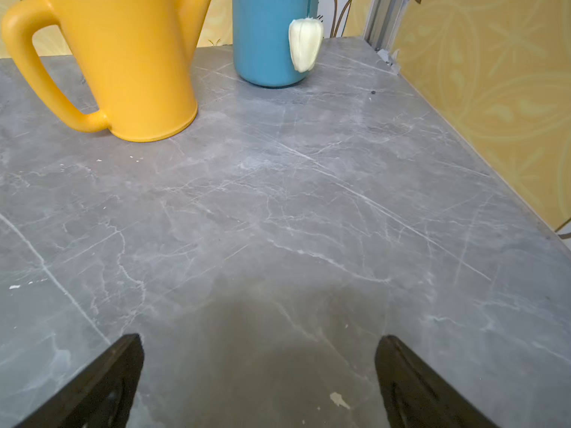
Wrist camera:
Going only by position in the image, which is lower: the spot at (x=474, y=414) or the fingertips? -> The spot at (x=474, y=414)
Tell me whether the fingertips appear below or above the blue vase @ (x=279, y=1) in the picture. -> Below
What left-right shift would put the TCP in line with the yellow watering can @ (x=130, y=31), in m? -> Left by 0.091 m
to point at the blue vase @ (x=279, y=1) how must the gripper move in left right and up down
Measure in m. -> Right by 0.026 m and up by 0.142 m
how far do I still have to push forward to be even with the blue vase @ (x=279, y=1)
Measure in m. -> 0.232 m
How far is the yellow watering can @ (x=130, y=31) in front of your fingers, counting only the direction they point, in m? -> 0.157 m
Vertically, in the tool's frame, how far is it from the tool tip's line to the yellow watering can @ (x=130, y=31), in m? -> Up by 0.112 m
